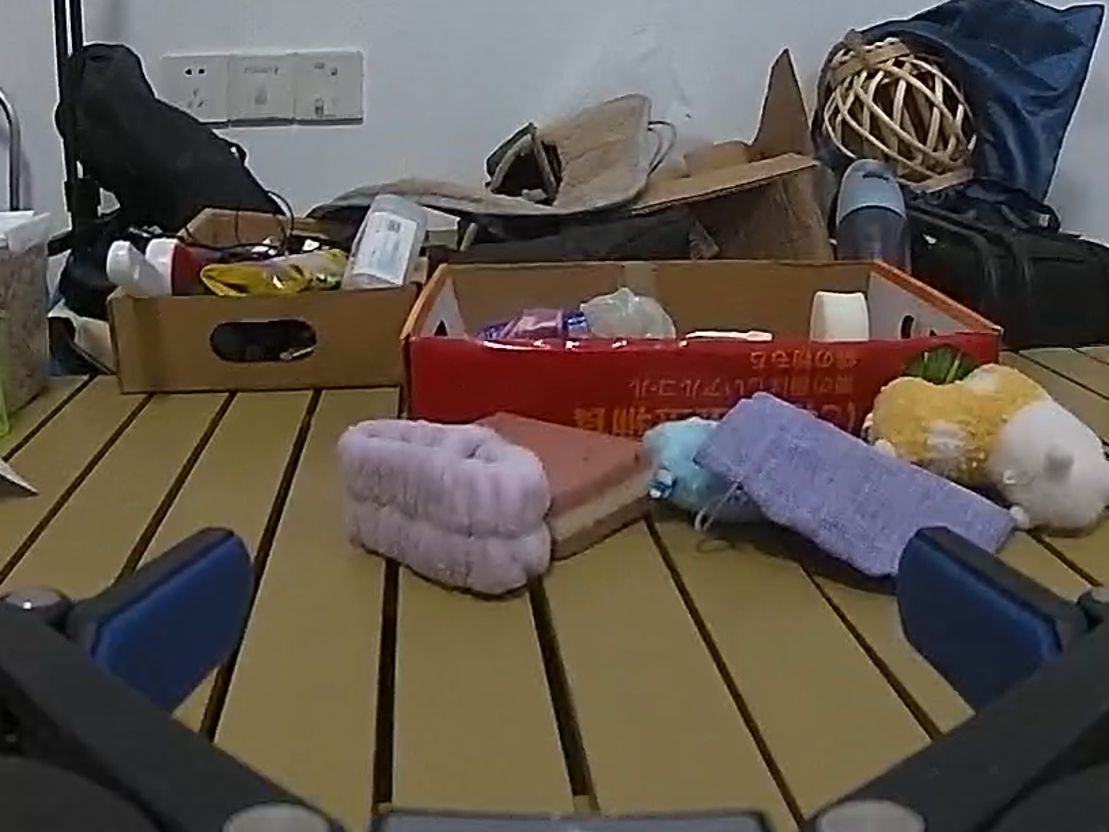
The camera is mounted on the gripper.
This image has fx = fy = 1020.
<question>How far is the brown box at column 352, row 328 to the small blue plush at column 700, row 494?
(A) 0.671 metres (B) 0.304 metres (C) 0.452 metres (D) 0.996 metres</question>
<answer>(B)</answer>
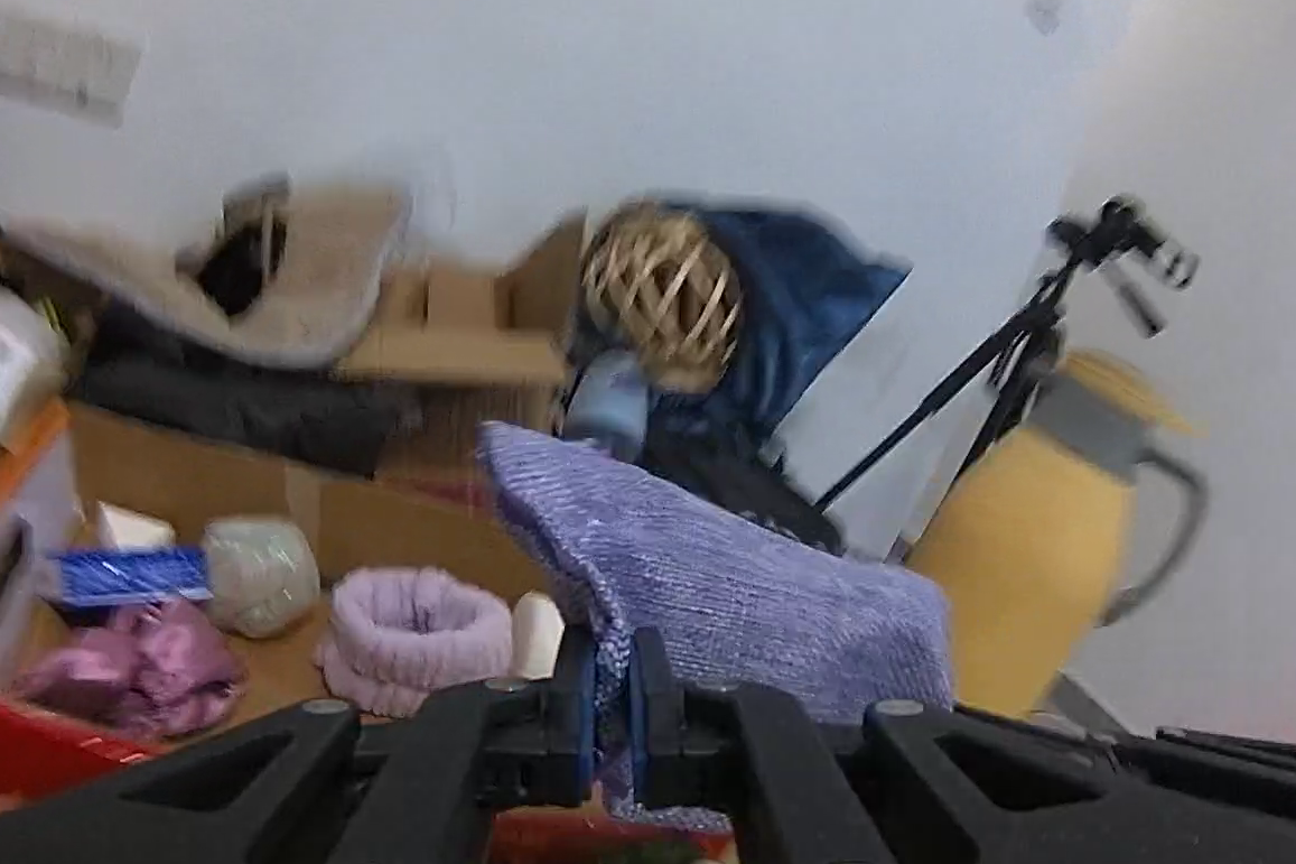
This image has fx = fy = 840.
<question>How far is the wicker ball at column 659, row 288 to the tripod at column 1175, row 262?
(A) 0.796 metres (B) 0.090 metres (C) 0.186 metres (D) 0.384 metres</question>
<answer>(A)</answer>
